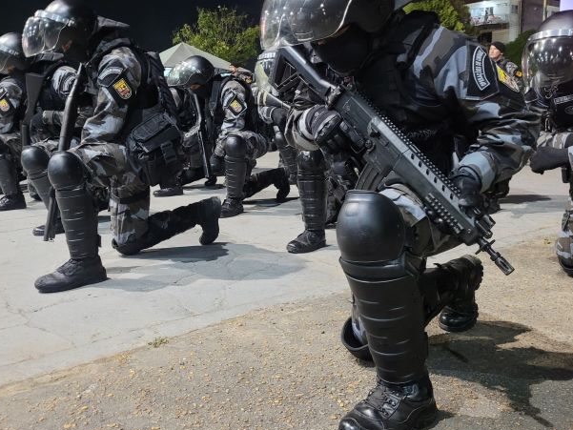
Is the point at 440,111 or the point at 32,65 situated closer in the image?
the point at 440,111

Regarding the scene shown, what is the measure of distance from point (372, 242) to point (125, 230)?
272cm

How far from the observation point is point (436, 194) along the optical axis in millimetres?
1985

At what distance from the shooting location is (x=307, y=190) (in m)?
4.46

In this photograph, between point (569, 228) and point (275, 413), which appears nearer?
point (275, 413)

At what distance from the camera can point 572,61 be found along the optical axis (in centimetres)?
348

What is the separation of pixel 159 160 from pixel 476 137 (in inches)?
88.2

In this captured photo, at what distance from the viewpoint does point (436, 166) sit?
226 centimetres

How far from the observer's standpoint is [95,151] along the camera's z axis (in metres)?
3.59

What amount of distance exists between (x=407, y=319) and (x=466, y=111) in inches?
31.0

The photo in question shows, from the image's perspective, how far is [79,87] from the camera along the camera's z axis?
12.7 feet

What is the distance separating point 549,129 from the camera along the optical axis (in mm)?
3946

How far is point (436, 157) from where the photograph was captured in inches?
93.7

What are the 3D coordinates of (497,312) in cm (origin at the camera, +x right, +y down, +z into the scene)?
(106, 49, 313)

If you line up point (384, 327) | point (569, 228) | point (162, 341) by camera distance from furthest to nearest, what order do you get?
point (569, 228)
point (162, 341)
point (384, 327)

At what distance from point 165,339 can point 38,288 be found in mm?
1161

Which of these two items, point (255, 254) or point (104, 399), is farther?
point (255, 254)

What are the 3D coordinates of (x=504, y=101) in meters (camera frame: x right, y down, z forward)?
(0.76, -0.40, 2.15)

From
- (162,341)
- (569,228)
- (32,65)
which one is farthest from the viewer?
(32,65)

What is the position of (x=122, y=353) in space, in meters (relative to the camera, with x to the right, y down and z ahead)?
(-0.70, 0.59, 2.58)

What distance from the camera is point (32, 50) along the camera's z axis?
3868mm

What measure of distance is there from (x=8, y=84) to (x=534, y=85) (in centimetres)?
501

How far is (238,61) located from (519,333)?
84.9 feet
